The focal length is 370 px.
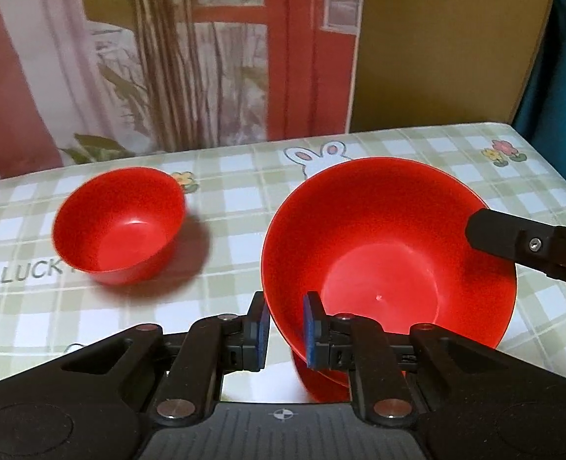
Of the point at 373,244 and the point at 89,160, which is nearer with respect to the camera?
the point at 373,244

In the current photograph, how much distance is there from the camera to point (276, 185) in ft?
1.36

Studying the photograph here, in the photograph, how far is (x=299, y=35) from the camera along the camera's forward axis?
0.38 metres

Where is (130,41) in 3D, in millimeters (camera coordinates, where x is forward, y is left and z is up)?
(340, 168, 205)

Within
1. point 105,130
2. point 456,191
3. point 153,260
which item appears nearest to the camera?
point 456,191

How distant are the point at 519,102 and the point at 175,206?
1.843 feet

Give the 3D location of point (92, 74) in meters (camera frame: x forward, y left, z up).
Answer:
(0.358, 0.222, 0.178)

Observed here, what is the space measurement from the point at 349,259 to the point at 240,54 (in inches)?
11.31

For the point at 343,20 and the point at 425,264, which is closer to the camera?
the point at 425,264

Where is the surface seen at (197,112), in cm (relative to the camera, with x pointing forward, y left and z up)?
(43.3, 10.6, 14.5)

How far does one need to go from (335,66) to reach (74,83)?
0.32 meters

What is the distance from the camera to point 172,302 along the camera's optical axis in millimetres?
306

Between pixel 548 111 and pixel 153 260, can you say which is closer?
pixel 153 260

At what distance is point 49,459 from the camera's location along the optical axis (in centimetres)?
4.0

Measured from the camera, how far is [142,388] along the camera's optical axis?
7.3cm

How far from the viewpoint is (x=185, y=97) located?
0.41 meters

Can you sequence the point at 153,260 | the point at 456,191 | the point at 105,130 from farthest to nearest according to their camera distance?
1. the point at 105,130
2. the point at 153,260
3. the point at 456,191

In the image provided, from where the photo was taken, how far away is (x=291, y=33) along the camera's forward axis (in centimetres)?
37.5

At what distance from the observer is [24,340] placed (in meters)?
0.27

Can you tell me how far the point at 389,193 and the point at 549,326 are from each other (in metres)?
0.23

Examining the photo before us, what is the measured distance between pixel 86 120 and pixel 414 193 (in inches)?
15.49

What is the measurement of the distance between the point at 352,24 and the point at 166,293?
0.35m

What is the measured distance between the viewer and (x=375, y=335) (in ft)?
0.30
